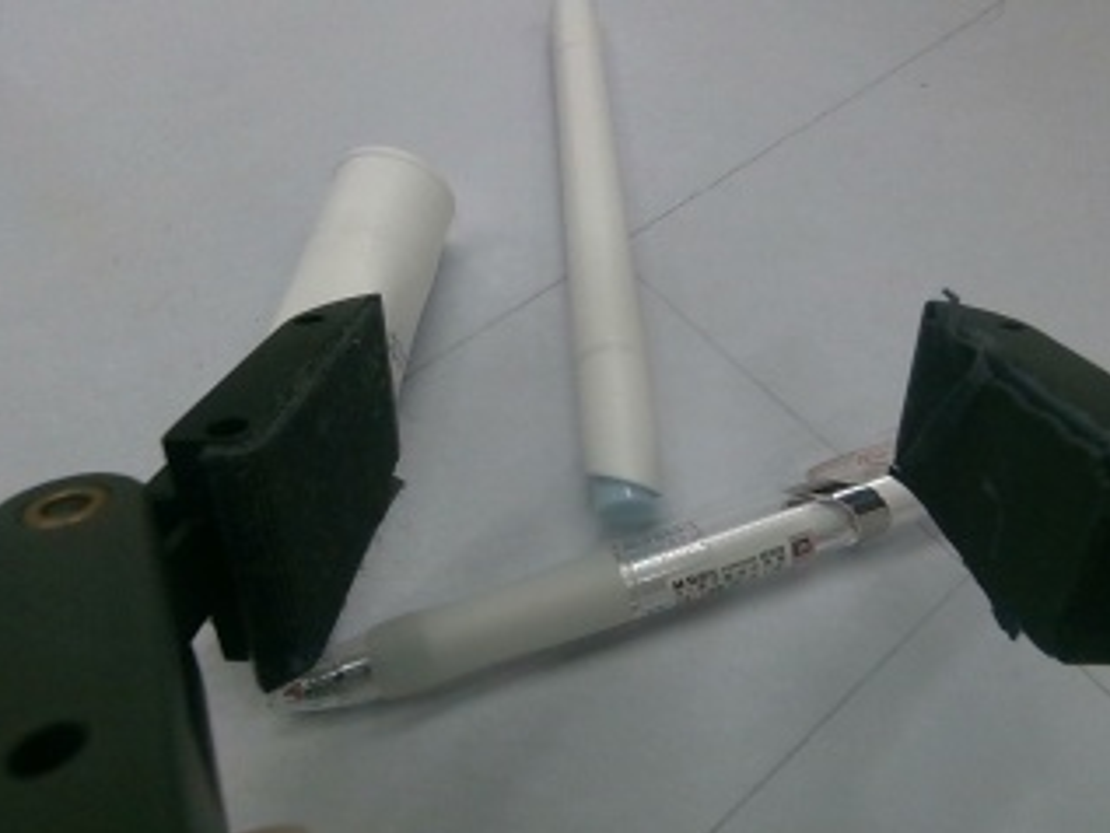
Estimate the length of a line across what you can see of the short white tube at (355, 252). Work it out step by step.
True span ≈ 2.3 cm
Opposite edges: (313, 234), (432, 285)
Span in the image = √((432 - 313)² + (285 - 234)²) = 129 px
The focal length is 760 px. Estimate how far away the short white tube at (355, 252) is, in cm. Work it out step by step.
Depth = focal length · true span / span in the image = 760 · 2.3 / 129 = 13.6 cm
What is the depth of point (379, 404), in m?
0.101
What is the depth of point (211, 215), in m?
0.171
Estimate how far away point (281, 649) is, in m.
0.080
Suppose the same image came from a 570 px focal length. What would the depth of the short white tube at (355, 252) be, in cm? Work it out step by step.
Depth = focal length · true span / span in the image = 570 · 2.3 / 129 = 10.2 cm
